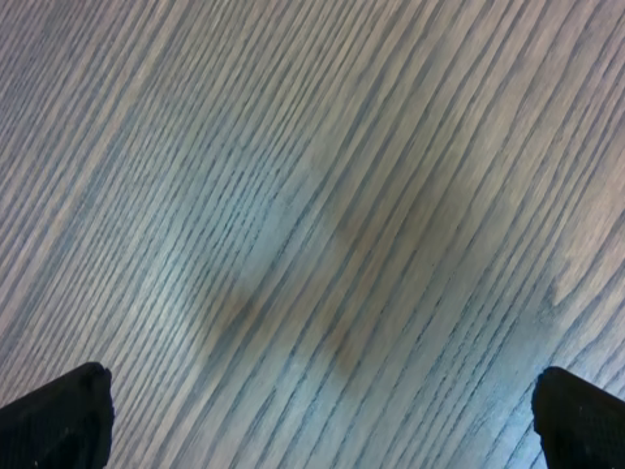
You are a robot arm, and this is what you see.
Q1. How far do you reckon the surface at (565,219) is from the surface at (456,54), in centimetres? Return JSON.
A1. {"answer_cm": 9.2}

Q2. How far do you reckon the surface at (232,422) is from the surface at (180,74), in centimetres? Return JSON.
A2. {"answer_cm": 16.2}

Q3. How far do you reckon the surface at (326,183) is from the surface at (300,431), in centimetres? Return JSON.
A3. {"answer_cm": 11.5}

